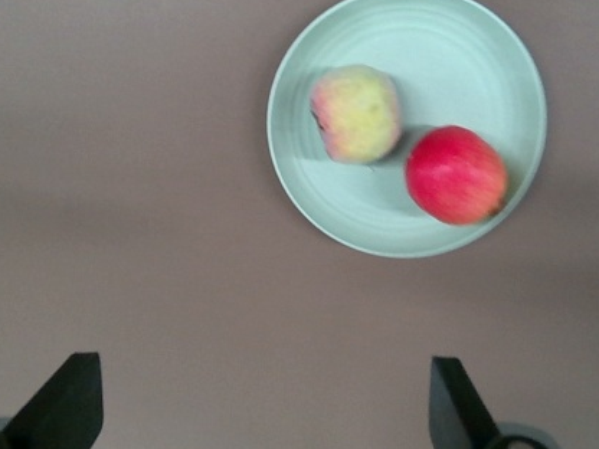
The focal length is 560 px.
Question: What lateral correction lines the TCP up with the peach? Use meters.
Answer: right 0.049

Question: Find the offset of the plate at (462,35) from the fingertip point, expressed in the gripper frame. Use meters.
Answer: right 0.140, up 0.132, forward 0.305

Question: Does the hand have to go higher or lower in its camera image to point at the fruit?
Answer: up

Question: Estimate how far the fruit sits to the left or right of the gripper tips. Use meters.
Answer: right 0.123

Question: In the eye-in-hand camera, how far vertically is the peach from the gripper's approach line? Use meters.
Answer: up 0.071

